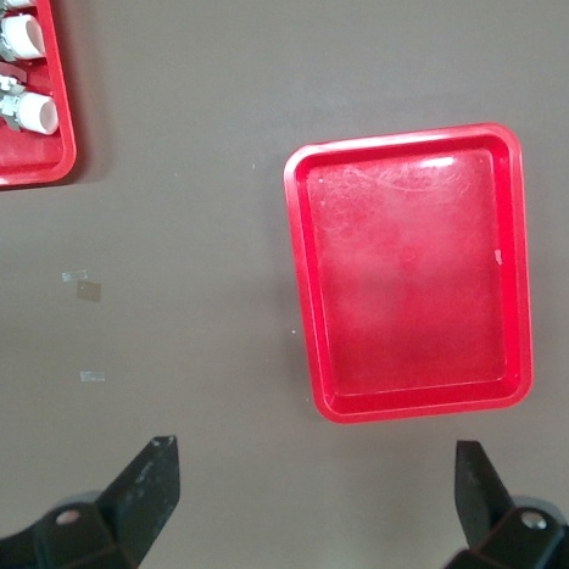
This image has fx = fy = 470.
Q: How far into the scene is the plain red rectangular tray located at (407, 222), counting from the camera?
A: I'd say 0.557 m.
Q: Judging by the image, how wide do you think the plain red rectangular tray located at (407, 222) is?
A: Around 0.262 m, I'd say.
